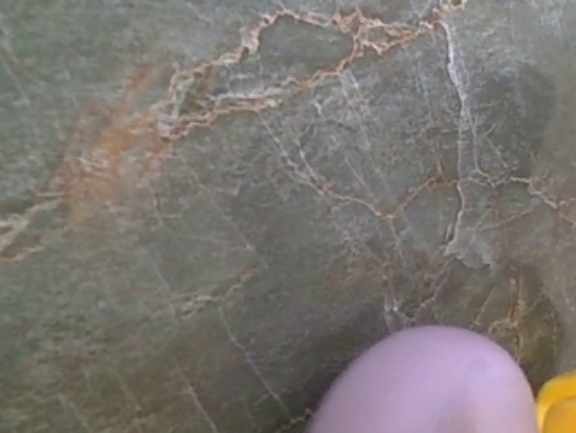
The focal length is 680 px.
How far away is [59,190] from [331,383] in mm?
50

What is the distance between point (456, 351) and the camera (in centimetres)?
9.7

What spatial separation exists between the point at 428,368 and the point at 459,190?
0.124ft

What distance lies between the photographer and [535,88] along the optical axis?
130 millimetres

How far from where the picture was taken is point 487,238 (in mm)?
125

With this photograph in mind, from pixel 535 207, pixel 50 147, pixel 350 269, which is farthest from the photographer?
pixel 535 207

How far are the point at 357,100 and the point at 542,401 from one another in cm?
6.9

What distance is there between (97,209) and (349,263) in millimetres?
40

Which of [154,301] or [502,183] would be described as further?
[502,183]

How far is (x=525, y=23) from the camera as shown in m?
0.127

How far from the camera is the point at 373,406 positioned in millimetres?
90

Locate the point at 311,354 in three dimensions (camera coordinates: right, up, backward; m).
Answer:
(0.004, -0.021, -0.103)

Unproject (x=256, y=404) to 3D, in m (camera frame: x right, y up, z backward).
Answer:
(-0.004, -0.027, -0.097)

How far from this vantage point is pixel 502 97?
4.91 inches

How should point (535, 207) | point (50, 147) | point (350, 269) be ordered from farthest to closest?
point (535, 207), point (350, 269), point (50, 147)

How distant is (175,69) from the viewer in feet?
0.289

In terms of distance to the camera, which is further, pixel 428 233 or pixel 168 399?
pixel 428 233

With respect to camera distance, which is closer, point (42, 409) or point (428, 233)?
point (42, 409)

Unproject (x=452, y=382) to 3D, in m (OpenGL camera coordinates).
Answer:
(0.024, -0.024, -0.094)

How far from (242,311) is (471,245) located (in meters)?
0.049

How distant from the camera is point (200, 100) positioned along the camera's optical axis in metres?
0.090

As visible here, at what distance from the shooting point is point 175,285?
8.9 cm

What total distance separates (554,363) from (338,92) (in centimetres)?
8.0
